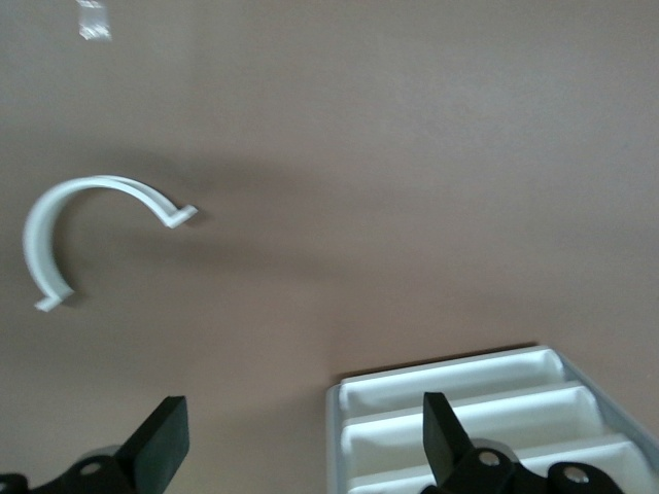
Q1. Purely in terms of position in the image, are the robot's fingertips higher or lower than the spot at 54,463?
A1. higher

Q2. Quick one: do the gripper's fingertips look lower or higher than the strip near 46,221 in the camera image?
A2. lower

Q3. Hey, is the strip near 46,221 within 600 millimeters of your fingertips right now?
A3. yep

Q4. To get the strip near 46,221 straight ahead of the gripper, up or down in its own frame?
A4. up

